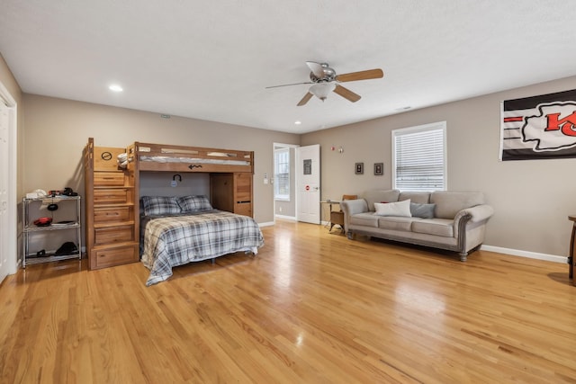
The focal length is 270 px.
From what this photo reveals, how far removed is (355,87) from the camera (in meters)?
3.89

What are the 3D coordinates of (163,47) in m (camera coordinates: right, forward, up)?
(-1.27, 2.74, 1.48)

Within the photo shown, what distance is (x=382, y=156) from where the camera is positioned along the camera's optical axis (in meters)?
5.74

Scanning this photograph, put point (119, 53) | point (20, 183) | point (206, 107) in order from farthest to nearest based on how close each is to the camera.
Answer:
1. point (206, 107)
2. point (20, 183)
3. point (119, 53)

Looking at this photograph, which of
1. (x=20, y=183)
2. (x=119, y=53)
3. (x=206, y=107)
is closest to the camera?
(x=119, y=53)

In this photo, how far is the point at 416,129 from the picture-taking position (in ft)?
17.0

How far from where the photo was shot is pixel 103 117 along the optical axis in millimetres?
4637

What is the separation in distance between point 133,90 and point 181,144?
1.66 meters

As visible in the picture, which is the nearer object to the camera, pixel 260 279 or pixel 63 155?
pixel 260 279

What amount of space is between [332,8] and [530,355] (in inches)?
113

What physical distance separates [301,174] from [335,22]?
17.5 feet

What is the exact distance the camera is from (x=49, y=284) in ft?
9.95

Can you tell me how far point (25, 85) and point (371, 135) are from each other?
233 inches

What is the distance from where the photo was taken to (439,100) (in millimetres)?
4547

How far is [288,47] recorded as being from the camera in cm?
273

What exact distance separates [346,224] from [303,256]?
1605 mm

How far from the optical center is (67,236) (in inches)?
171

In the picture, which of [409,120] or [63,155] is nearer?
[63,155]

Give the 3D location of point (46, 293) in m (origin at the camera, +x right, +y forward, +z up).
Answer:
(-2.50, 2.79, -1.05)

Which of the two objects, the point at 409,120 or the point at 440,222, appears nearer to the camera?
the point at 440,222

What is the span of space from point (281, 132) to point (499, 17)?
5.35 meters

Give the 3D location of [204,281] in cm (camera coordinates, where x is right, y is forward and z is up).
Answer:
(-98, 317, -105)

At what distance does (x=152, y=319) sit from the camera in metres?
2.27
